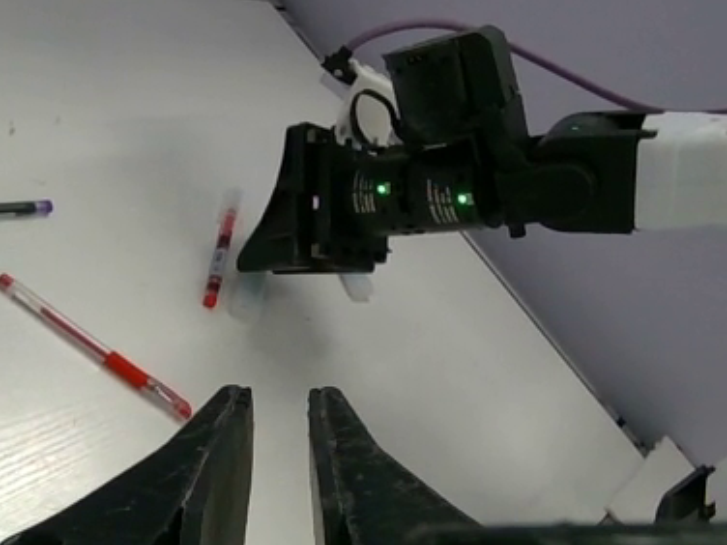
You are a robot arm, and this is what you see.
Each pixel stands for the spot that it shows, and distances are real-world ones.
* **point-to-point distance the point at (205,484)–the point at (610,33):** 31.6 inches.
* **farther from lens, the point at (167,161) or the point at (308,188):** The point at (167,161).
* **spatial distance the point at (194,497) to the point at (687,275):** 31.3 inches.
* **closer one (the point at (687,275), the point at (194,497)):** The point at (194,497).
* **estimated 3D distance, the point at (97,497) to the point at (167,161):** 22.7 inches.
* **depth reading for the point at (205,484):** 3.7 inches.
